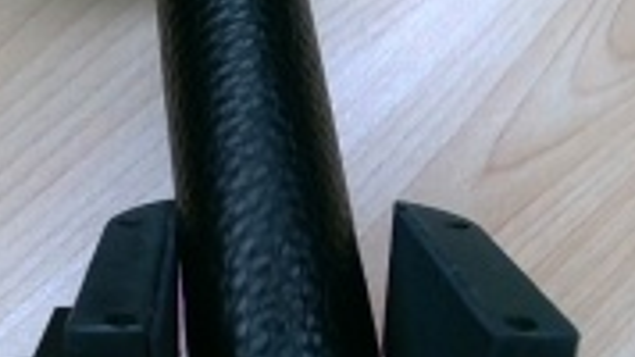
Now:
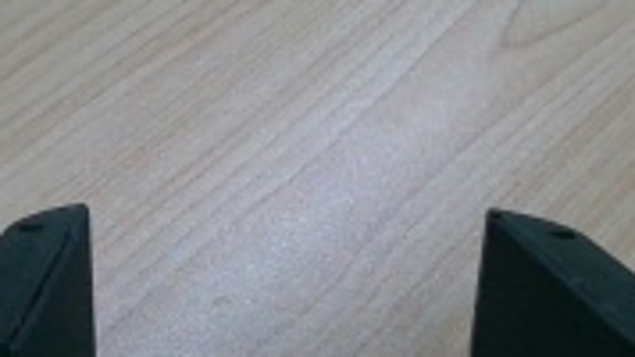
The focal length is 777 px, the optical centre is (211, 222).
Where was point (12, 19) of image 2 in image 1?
[53, 120]
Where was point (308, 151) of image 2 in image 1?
hidden
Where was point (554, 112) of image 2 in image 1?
[526, 242]
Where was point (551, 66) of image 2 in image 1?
[528, 192]
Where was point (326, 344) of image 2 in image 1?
out of view
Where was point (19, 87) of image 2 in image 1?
[63, 195]
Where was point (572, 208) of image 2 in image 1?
hidden
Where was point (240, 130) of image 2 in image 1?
hidden
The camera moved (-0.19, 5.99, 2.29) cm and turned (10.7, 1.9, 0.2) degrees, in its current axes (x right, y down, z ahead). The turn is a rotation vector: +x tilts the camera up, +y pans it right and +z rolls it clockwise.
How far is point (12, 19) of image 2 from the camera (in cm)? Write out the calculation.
In image 1: (53, 120)
Lens distortion: small
With the camera's turn undone = (53, 120) rotated by (-10.7, -1.9, -0.2) degrees = (27, 266)
Disparity in y = 266 - 19 = 247 px
Pixels from centre = 266 - 222 = 44 px
Depth = (focal length * move down - pixels from centre * move ahead) / disparity = (777 * 5.99 - 44 * 2.29) / 247 = (4654.23 - 100.76) / 247 = 4553.47 / 247 = 18.4 cm
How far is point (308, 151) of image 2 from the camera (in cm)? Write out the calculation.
In image 1: hidden, so can't triangulate
Estimated depth ~ 15.5 cm
